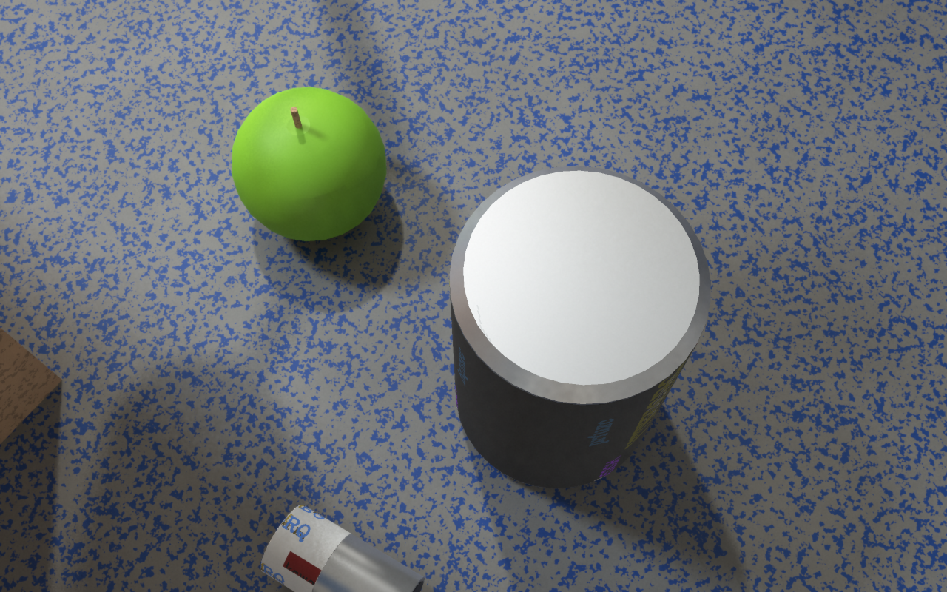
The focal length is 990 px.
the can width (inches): 2.8
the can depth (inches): 10.6
